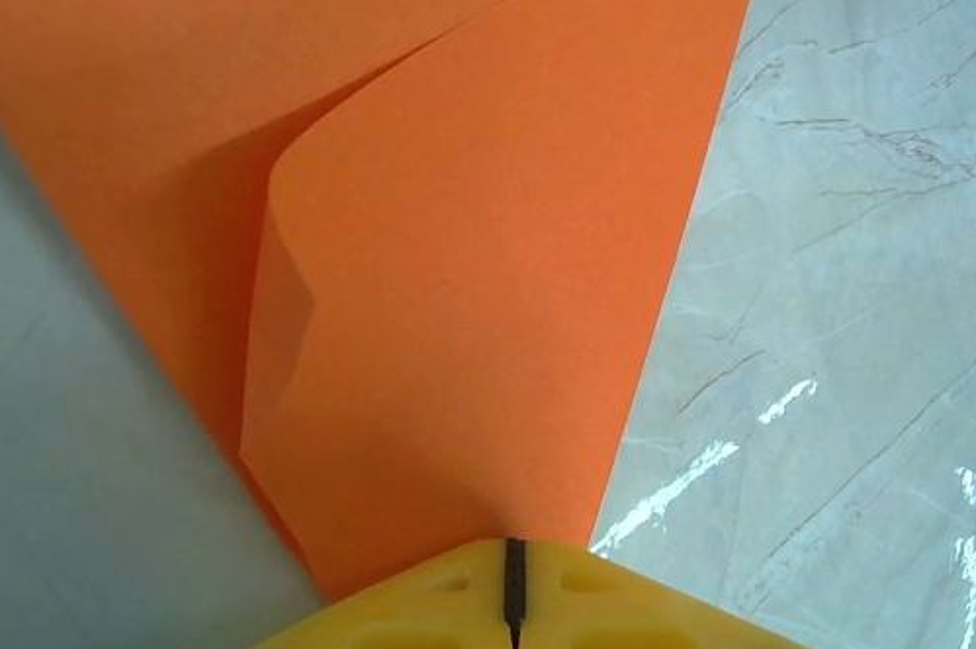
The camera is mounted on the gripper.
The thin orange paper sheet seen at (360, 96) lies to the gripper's left.
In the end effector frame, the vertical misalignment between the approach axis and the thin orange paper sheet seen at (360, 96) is 58mm up.
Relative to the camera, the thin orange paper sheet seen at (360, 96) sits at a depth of 69mm.
